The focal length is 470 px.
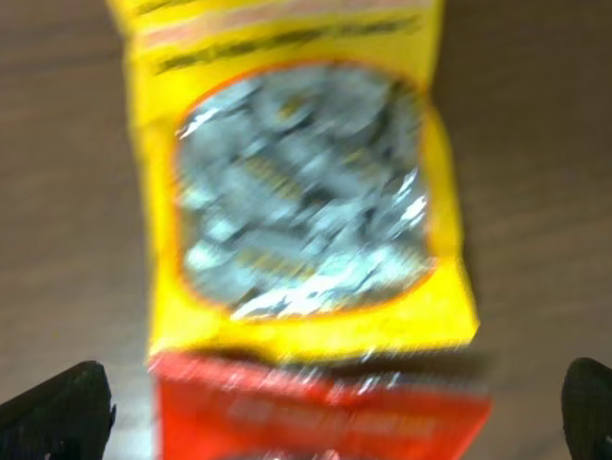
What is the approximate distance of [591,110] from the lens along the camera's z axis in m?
0.154

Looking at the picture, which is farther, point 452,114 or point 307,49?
point 452,114

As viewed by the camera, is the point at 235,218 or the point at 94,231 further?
the point at 94,231

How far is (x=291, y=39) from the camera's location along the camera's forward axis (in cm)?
13.7

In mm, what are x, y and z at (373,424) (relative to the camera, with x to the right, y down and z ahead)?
(22, 62, 149)

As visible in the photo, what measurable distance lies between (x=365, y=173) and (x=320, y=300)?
4.1 centimetres

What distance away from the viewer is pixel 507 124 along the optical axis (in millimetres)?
156

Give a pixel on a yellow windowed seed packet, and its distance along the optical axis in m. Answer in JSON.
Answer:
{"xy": [297, 185], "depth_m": 0.140}

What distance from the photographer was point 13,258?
17.4 centimetres

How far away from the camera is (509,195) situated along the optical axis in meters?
0.159

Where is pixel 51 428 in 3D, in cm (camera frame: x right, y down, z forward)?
(-4.2, 3.3, 7.9)

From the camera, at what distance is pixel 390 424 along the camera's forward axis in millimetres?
149

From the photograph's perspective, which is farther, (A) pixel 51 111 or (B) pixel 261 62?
(A) pixel 51 111

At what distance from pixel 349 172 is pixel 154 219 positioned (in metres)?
0.063

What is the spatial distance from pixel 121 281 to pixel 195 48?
0.086 metres

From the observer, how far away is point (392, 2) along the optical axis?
13.3 cm

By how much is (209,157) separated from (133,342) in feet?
0.255

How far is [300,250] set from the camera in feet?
0.466
